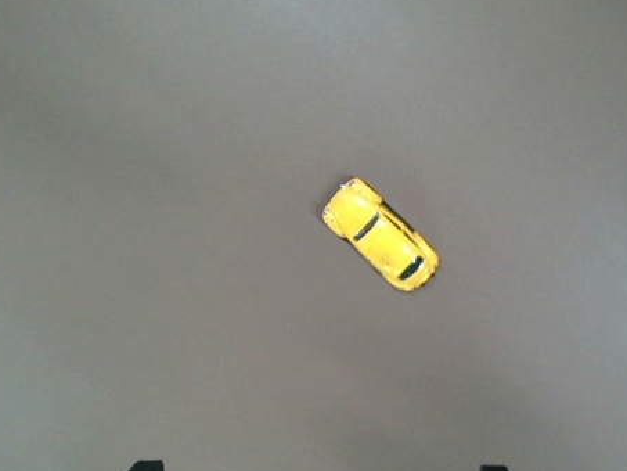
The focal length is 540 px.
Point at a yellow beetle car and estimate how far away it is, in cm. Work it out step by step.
Location: (382, 234)
Opposite edges: (334, 192), (427, 282)
Size in the image = sqrt((427 - 334)**2 + (282 - 192)**2) = 129 px
Real size ~ 10.7 cm
Depth = focal length * real size / size in the image = 540 * 10.7 / 129 = 44.8 cm
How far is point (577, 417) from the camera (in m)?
0.49
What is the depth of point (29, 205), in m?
0.48
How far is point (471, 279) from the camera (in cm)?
47.2
